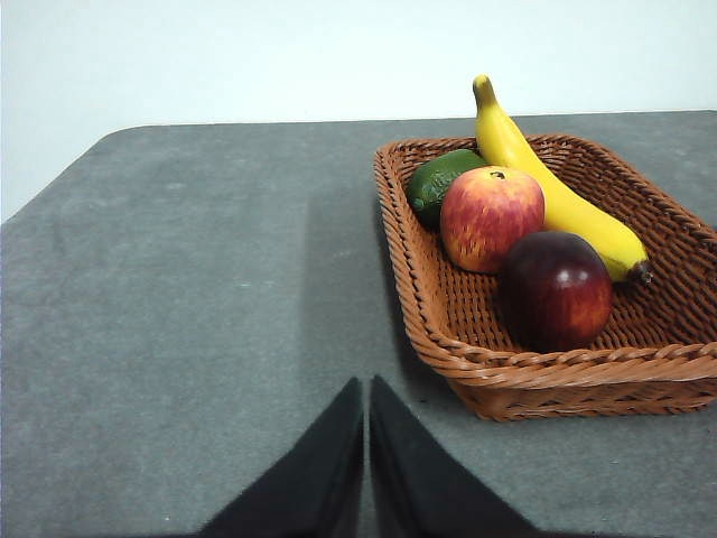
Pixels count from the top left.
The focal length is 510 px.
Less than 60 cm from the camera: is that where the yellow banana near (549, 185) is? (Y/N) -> Y
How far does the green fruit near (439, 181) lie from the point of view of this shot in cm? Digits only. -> 38
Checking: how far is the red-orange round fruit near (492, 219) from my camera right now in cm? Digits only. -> 32
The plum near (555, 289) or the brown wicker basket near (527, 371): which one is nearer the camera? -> brown wicker basket
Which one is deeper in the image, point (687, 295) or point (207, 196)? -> point (207, 196)
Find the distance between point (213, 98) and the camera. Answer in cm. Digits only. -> 66
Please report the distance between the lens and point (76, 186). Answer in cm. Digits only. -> 51
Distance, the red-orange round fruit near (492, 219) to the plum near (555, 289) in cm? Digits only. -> 7
